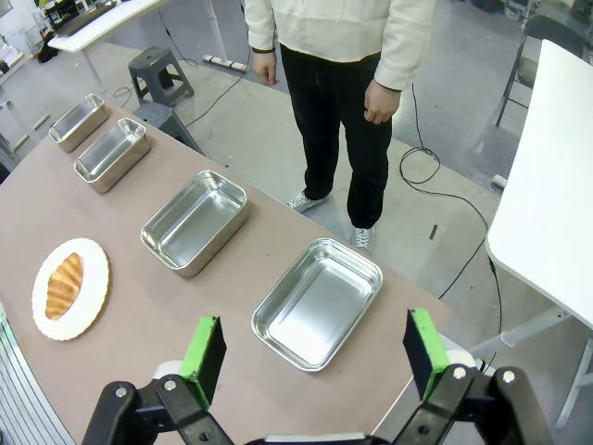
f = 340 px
From the camera, how far is the croissant @ (64,282)? Tell me briefly. 0.532 m or so.
How far does the camera sit from the point at (552,298)? Tell me briefly. About 0.481 m.
Is the point at (375,366) out past 1 m from the camera? (Y/N) N
From the camera, how far is the point at (272,248)? Tell me briefly. Roughly 0.575 m.
Range to the point at (534,213)? Tell me briefly. 0.563 m or so.
For this image, determine the depth of the point at (302,424). Tell me briefly. 0.426 m.
